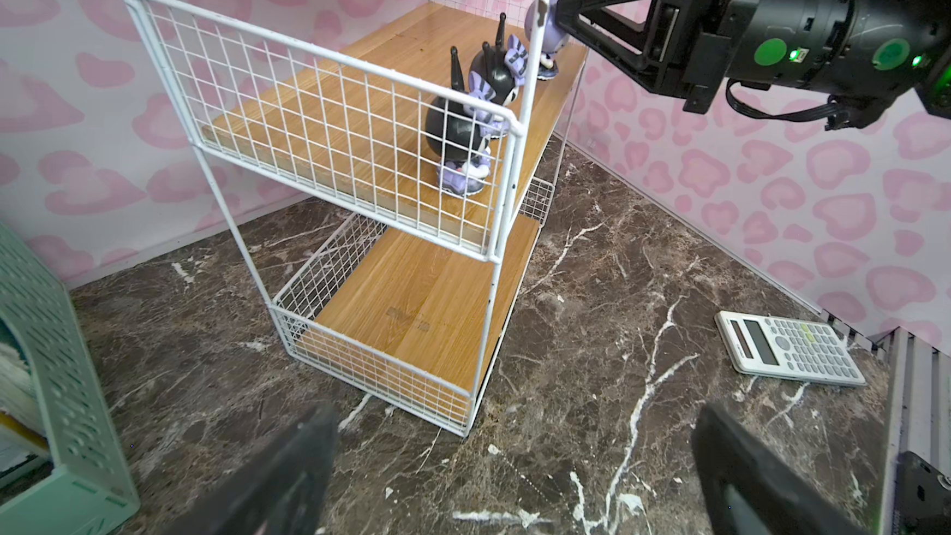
the purple-and-black pointed-ear figurine near (554, 37) alignment move from the gripper's centerline (m; positive means left and up) ... (-0.03, 0.08)
depth of the purple-and-black pointed-ear figurine near (554, 37) (m) ... 0.25
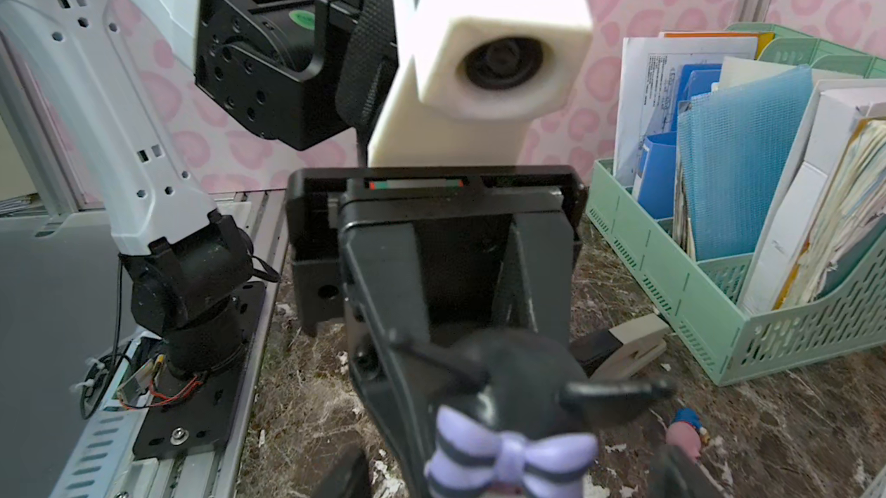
depth of the mint organizer near (742, 347) (m) ... 0.47
